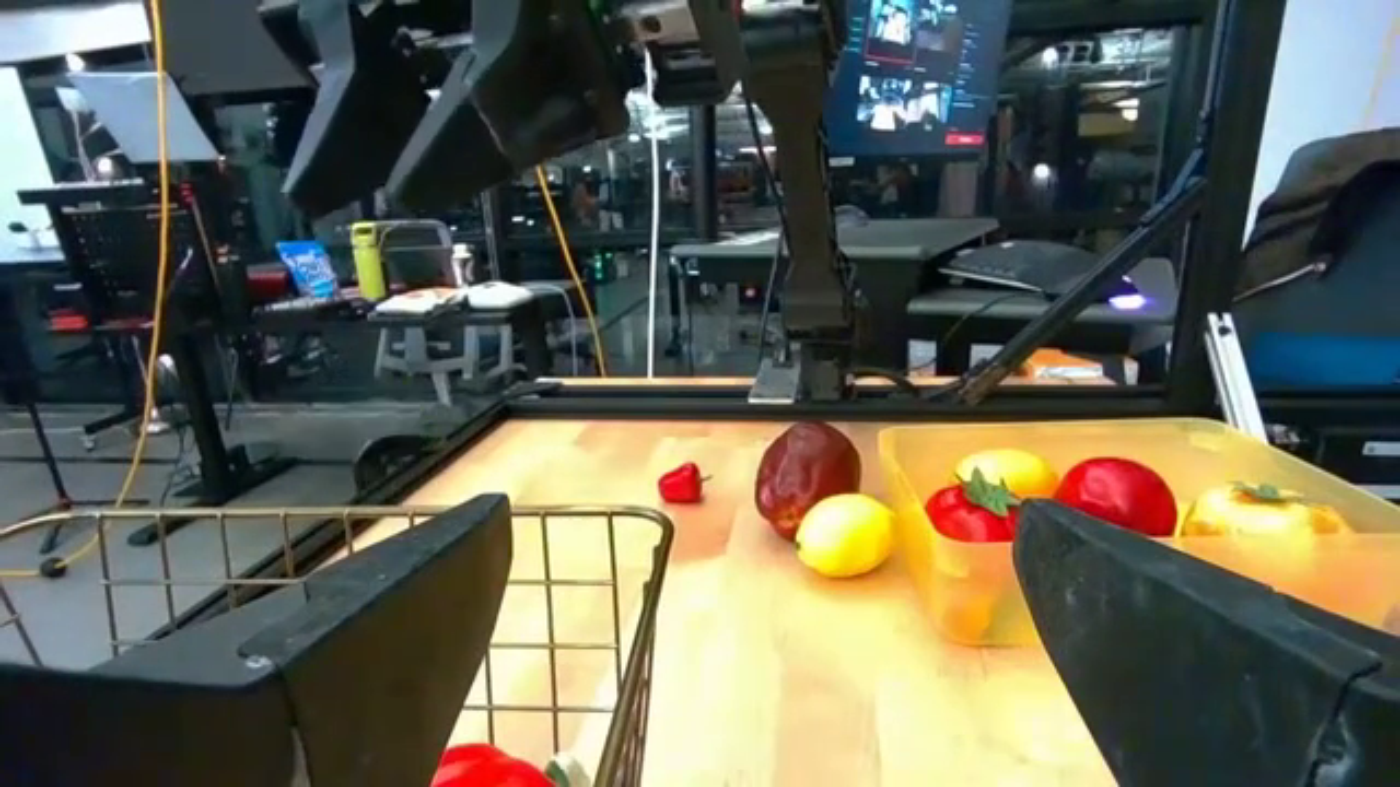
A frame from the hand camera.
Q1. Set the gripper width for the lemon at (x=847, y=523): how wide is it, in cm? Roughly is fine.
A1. 6

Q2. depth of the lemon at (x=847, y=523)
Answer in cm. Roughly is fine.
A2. 45

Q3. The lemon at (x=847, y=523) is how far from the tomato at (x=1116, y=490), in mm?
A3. 158

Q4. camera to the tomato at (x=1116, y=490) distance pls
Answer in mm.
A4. 414

